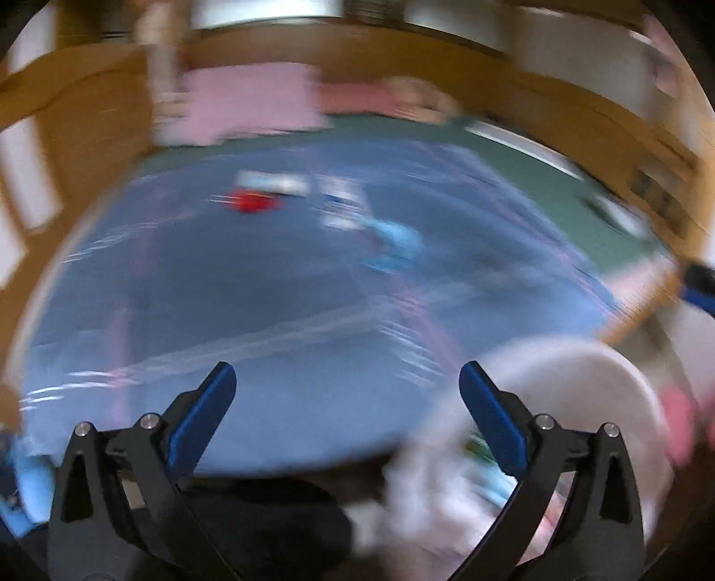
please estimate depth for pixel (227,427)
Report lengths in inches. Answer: 7.9 inches
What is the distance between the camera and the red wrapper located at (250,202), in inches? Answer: 15.4 inches
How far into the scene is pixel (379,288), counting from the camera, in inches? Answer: 12.2 inches
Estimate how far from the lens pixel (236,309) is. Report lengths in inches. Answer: 11.1 inches
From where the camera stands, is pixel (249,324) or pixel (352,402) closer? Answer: Pixel (352,402)
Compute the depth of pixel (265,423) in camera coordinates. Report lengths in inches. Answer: 8.1 inches
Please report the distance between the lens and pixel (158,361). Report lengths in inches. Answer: 9.0 inches
